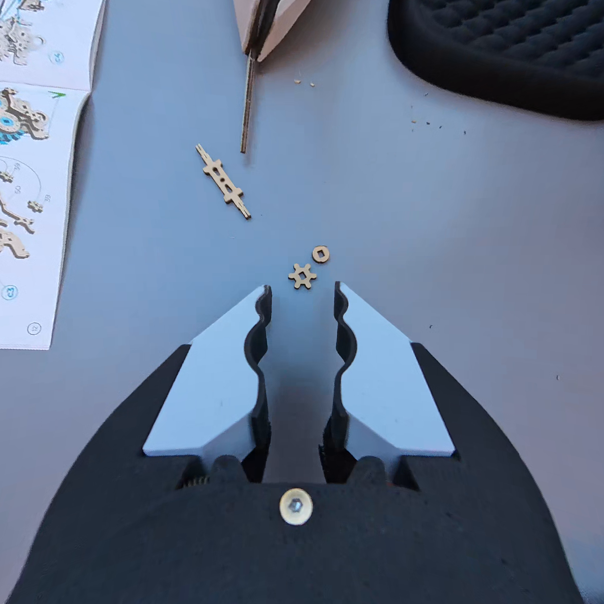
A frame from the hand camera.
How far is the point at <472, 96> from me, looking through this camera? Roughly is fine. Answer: approximately 19 cm
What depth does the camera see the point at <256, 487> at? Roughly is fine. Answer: approximately 5 cm
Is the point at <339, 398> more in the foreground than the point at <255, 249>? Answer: yep
